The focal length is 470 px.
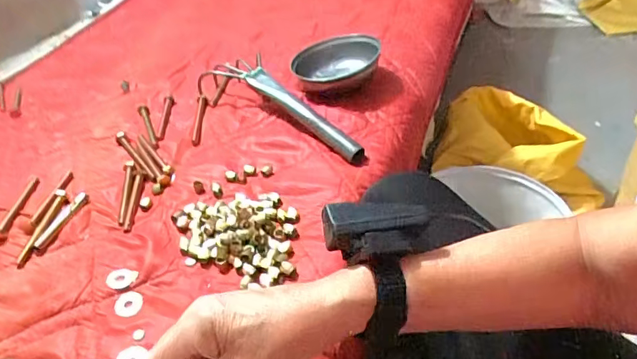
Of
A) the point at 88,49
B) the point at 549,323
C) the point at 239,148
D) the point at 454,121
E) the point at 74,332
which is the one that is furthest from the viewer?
the point at 454,121

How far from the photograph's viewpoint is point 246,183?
1.846 ft

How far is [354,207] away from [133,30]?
864 mm

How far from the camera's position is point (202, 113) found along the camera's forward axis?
2.259ft

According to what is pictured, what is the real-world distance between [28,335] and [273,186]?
28.1 cm

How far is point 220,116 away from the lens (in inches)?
27.01

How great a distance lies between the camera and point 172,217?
0.522 metres

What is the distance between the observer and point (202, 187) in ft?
1.851

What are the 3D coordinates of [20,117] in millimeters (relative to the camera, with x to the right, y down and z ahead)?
(-479, -100, 753)

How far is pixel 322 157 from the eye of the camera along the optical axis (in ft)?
1.923

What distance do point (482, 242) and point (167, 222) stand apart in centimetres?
34.6

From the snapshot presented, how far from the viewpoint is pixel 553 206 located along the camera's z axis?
2.602 ft

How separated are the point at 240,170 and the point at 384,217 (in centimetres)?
30.4

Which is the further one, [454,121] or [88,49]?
[454,121]

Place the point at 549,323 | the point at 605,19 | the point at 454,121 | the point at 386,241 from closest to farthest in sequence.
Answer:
the point at 386,241 < the point at 549,323 < the point at 454,121 < the point at 605,19

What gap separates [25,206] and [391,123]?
47.4 centimetres

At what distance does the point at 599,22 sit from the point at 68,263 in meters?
2.287

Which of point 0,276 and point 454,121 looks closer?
point 0,276

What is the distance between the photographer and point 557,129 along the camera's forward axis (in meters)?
1.110

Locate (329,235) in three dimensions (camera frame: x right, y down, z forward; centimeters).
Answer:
(0.7, 3.7, 30.7)

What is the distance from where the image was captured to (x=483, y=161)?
1.092m

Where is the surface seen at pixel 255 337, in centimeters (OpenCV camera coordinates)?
(-3.7, 9.1, 27.0)

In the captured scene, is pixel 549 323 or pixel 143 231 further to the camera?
pixel 143 231
